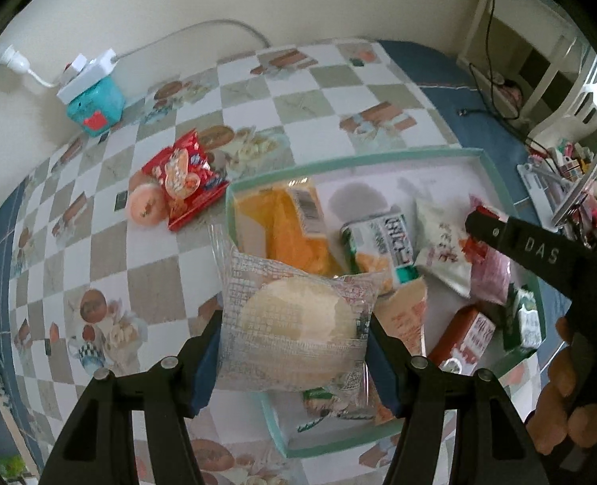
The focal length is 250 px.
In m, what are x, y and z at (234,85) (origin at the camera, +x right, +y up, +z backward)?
(-0.091, 0.229, -0.292)

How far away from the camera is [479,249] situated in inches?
6.89

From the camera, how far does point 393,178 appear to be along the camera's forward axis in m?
0.230

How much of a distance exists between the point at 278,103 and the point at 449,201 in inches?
9.10

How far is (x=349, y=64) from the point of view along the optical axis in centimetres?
30.2

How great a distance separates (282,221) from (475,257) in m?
0.171

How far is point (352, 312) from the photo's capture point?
106mm

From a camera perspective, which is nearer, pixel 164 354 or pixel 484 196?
pixel 164 354

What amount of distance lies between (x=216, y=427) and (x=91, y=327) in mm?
179

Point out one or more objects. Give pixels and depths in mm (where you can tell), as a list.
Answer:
- red snack bag [182,177]: 202 mm
- orange pack [289,226]: 164 mm
- white power strip [86,79]
- green-rimmed tray [371,157]: 210 mm
- round peach-coloured sweet [145,207]: 204 mm
- clear-wrapped round pale bun [296,320]

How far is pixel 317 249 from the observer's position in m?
0.161

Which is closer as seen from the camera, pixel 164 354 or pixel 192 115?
pixel 164 354

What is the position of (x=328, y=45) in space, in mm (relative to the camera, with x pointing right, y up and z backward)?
(54, 336, -311)

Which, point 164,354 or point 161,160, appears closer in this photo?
point 164,354

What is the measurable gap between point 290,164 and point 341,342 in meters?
0.188

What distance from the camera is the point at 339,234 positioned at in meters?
0.210

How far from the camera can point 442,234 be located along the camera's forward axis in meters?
0.185

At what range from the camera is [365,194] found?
0.737 feet
